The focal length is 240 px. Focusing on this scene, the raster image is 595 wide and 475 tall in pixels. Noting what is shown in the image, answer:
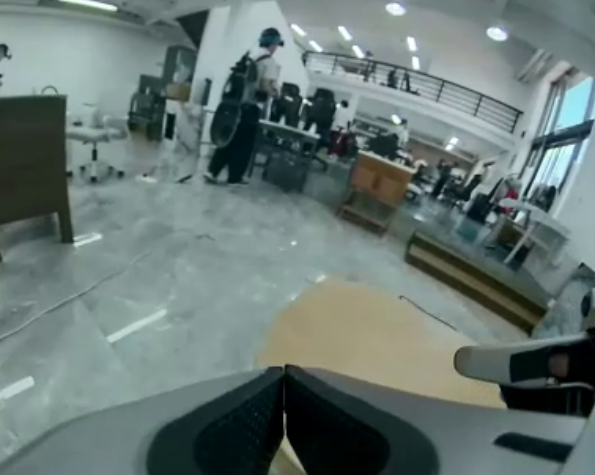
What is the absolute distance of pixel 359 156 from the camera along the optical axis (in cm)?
239.3

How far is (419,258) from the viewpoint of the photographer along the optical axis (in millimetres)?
2117

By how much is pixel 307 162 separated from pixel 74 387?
311.6 centimetres

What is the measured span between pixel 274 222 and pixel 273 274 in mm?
758

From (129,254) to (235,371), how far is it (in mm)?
833

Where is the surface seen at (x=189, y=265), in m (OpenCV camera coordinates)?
(-0.558, 0.141, 1.160)

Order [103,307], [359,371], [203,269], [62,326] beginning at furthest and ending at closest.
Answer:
[203,269] → [103,307] → [62,326] → [359,371]

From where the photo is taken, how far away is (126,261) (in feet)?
3.32

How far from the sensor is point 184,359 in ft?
2.32

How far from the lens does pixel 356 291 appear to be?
1.908 ft

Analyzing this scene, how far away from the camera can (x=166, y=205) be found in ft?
5.52

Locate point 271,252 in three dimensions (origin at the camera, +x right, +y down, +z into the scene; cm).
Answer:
(-16.8, 9.7, 154.6)

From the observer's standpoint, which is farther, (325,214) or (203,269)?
(325,214)

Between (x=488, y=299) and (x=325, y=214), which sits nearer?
(x=488, y=299)

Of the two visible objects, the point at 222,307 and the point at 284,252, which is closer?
the point at 222,307

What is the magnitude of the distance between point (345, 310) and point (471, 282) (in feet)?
7.15

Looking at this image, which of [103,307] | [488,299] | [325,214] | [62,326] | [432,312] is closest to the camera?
[62,326]

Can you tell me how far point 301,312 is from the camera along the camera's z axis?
0.46m

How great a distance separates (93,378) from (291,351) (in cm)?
67.0

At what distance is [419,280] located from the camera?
6.242 ft

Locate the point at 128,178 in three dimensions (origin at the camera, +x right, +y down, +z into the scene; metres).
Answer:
(-1.600, -0.588, 1.944)

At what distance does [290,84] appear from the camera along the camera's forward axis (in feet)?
11.01

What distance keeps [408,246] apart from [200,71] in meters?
4.25
